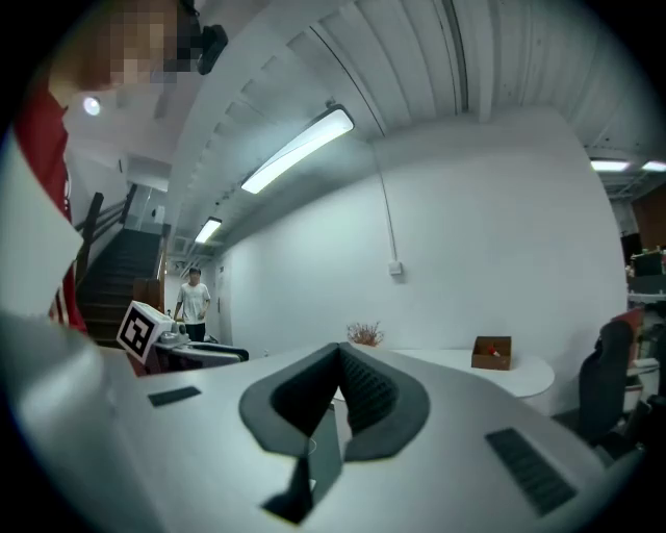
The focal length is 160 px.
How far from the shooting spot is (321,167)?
171.2 cm

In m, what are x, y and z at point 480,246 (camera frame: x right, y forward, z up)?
(0.940, 0.798, 0.118)

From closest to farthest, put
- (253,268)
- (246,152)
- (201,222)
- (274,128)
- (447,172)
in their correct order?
(447,172) → (274,128) → (246,152) → (253,268) → (201,222)

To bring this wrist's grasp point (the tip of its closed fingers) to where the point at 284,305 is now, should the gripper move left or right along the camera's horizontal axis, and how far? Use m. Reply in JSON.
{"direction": "left", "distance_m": 0.606}

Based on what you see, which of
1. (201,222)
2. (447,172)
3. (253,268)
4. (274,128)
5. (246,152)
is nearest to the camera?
(447,172)

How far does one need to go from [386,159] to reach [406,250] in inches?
34.28

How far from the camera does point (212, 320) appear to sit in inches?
140.91

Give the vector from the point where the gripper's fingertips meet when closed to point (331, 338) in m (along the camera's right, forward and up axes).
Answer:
(-0.033, 1.262, -0.641)

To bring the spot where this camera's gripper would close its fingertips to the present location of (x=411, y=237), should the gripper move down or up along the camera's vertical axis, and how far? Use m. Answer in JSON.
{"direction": "up", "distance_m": 0.247}

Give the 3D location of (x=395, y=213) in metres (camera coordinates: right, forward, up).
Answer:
(0.475, 1.156, 0.398)

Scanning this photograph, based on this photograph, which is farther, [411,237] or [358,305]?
[358,305]

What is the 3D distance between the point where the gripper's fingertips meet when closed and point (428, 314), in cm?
110.1

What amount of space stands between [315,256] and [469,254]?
1.312 meters

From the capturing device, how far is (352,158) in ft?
4.788

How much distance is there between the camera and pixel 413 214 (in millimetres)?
1075

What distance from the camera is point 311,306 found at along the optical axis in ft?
5.069

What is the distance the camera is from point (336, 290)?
4.570 feet

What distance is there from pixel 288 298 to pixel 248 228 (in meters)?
1.745

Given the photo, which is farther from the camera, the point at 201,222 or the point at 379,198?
the point at 201,222

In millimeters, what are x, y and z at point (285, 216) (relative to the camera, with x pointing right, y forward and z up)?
(-667, 1976, 643)

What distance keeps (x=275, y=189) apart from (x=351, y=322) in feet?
6.735

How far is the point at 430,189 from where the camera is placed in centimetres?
101.0

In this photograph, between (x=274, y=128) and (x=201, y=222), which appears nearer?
(x=274, y=128)

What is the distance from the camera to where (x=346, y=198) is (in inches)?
56.93

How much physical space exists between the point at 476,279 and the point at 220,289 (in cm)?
452.4

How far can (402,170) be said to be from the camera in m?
1.148

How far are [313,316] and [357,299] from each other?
529 millimetres
